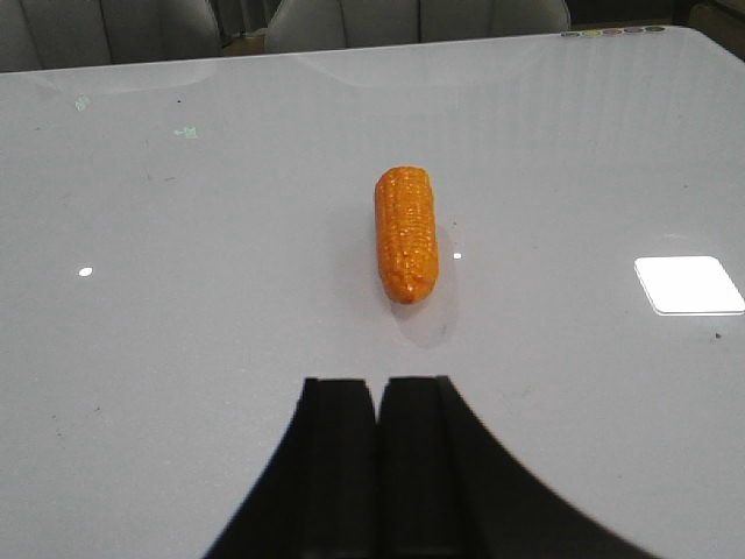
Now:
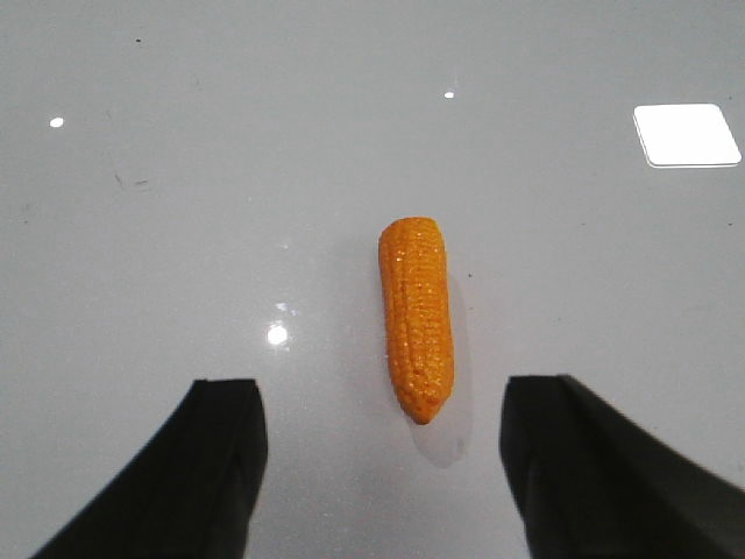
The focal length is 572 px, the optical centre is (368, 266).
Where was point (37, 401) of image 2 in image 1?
[51, 310]
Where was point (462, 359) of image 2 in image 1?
[448, 276]
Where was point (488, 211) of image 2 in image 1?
[474, 187]
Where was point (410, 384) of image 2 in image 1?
[398, 266]
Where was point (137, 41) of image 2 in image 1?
[179, 102]
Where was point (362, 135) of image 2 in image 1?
[365, 147]
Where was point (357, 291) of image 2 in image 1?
[354, 237]
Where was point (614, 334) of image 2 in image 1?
[589, 257]
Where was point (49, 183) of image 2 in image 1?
[89, 180]
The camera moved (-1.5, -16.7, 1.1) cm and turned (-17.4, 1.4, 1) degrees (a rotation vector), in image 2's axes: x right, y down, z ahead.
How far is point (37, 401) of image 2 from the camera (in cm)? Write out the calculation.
In image 1: (51, 310)
Lens distortion: small
Without the rotation = (51, 310) rotated by (17.4, -1.4, -1) degrees = (24, 139)
Parallax in y = 139 - 401 = -262 px
Pixels from centre = 139 - 266 = -127 px
Depth = (focal length * move down - pixels from centre * move ahead) / parallax = (572 * (-16.7) - (-127) * 1.1) / (-262) = (-9552.4 - (-139.7)) / (-262) = -9412.7 / (-262) = 35.9 cm
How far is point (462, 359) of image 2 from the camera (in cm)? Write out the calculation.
In image 1: (448, 276)
Lens distortion: small
Without the rotation = (448, 276) rotated by (17.4, -1.4, -1) degrees = (435, 97)
Parallax in y = 97 - 359 = -262 px
Pixels from centre = 97 - 266 = -169 px
Depth = (focal length * move down - pixels from centre * move ahead) / parallax = (572 * (-16.7) - (-169) * 1.1) / (-262) = (-9552.4 - (-185.9)) / (-262) = -9366.5 / (-262) = 35.8 cm
